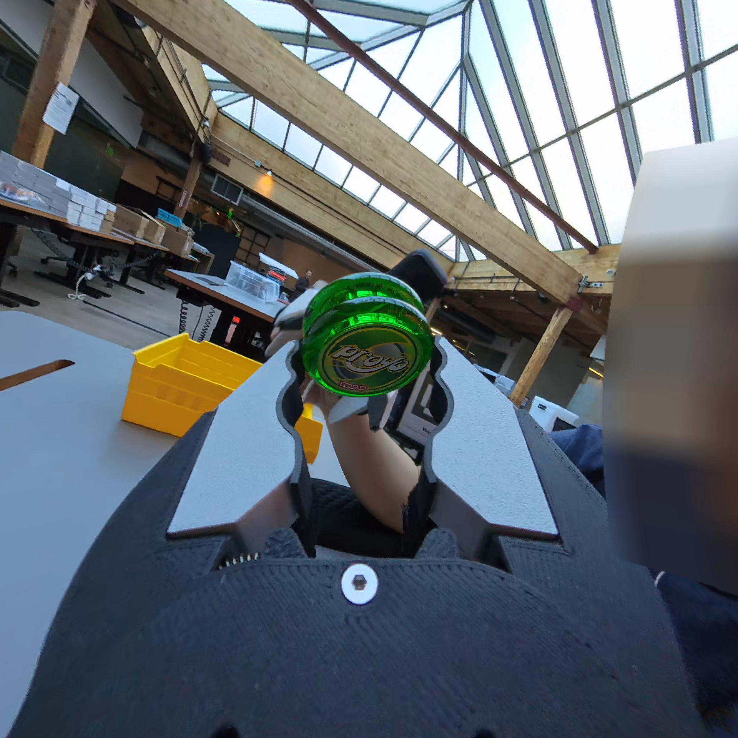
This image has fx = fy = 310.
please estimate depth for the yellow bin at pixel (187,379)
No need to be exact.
That's 44 cm.
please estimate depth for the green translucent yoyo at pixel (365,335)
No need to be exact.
That's 12 cm.
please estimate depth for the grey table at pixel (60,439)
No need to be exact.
That's 36 cm.
